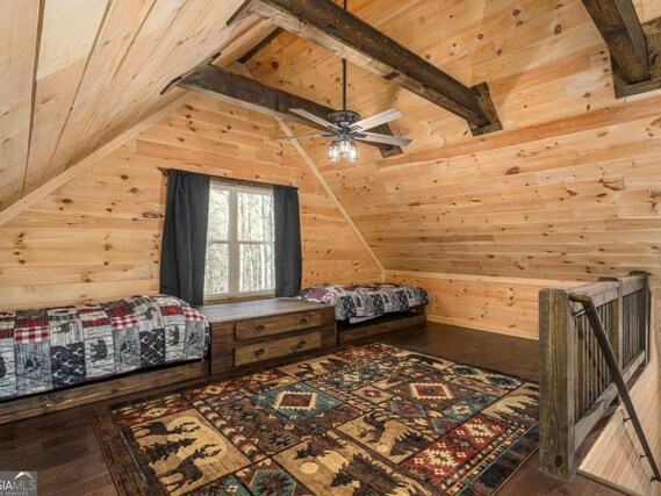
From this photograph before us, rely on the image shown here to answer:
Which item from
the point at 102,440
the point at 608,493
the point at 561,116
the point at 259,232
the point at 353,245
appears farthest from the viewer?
the point at 353,245

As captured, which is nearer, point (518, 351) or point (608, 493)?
point (608, 493)

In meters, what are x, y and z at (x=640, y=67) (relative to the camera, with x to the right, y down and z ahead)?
(1.85, -1.08, 2.13)

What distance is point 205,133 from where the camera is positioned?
3.87 m

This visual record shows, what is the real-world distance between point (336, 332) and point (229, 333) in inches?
51.8

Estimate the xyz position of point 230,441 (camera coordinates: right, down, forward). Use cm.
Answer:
(-58, 113, 211)

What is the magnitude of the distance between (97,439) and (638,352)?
446 cm

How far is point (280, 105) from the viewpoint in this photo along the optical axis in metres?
3.28

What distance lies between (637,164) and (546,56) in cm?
108

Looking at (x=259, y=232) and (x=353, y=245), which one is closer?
(x=259, y=232)

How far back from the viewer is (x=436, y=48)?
9.17ft

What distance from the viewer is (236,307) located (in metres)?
3.86

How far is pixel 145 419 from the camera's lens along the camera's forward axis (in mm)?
2354

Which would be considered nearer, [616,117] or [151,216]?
[616,117]

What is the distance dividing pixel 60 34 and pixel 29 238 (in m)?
3.03

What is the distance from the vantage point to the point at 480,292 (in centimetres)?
484

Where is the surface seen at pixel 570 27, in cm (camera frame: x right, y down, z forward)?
(153, -140, 227)

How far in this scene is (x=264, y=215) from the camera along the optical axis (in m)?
4.53

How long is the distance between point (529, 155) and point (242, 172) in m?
2.95

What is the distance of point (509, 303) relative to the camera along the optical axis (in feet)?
15.0

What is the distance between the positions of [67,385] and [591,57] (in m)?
4.17

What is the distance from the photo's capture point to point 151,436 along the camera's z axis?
7.08 ft

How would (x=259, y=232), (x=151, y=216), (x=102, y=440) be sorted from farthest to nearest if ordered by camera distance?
(x=259, y=232)
(x=151, y=216)
(x=102, y=440)
